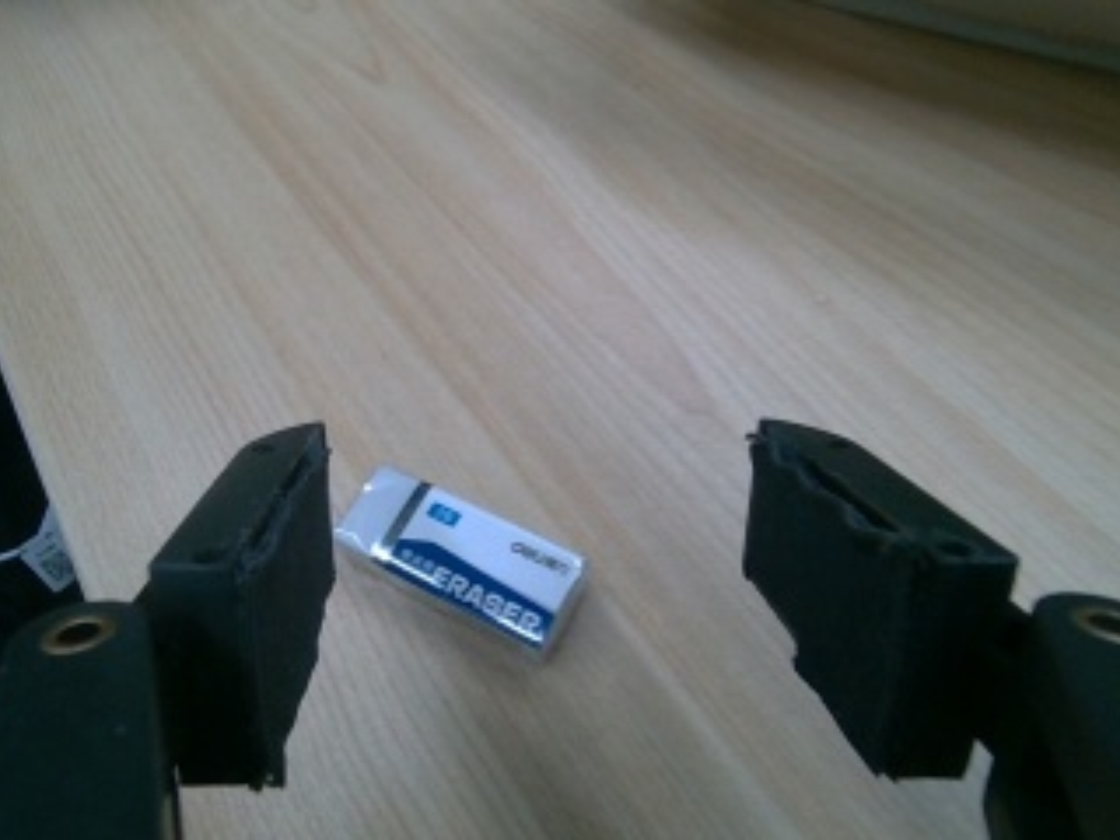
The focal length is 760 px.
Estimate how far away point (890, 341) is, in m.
0.156
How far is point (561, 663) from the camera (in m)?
0.130
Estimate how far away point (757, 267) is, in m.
0.170
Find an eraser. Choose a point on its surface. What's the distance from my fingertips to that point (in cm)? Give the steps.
Where the fingertips would meet: at (535, 464), depth ≈ 11.2 cm
Eraser: at (477, 565), depth ≈ 12.8 cm
Forward = object depth - fingertip depth = 12.8 - 11.2 = 1.6 cm
Right of the fingertips ≈ -0.8 cm
Down from the fingertips ≈ 1.8 cm
Straight-line distance = √(forward² + right² + down²) = √(1.6² + (-0.8)² + 1.8²) = 2.5 cm
